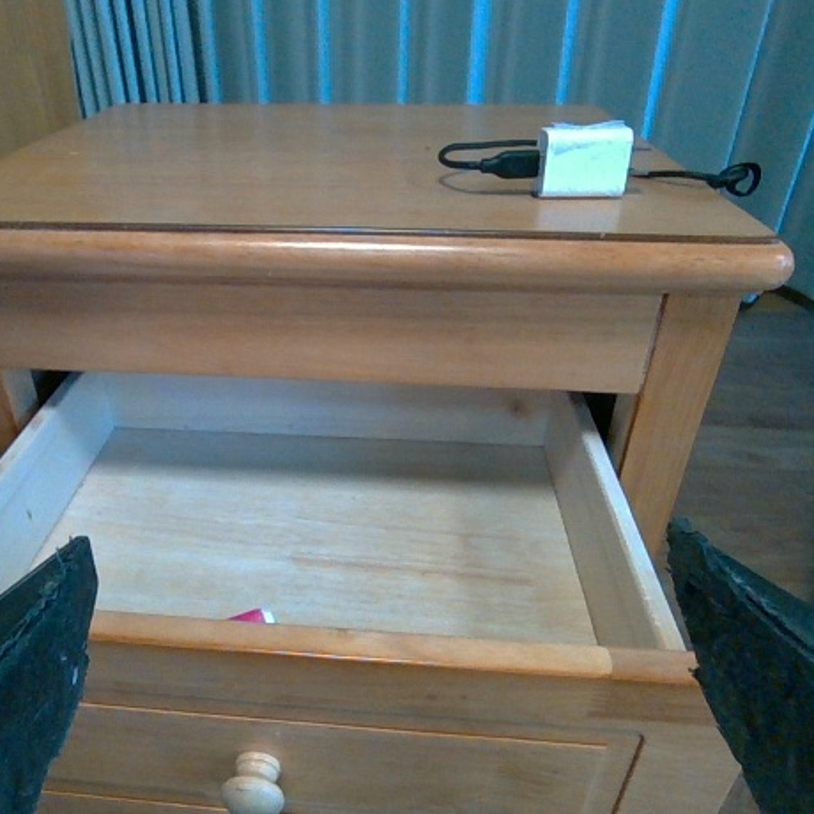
1. In the wrist camera, up or down from the end effector centerline, how far is the drawer at column 459, row 652? Tell me briefly.
That's 13.4cm down, gripper frame.
2. Left or right: where is the drawer at column 459, row 652 relative to the jaws? Tell me briefly.
Going by the photo, right.
3. What is the depth gap between the gripper fingertips and the drawer at column 459, row 652, along the approach direction only? Tell me briefly.
9.6cm in the pointing direction.
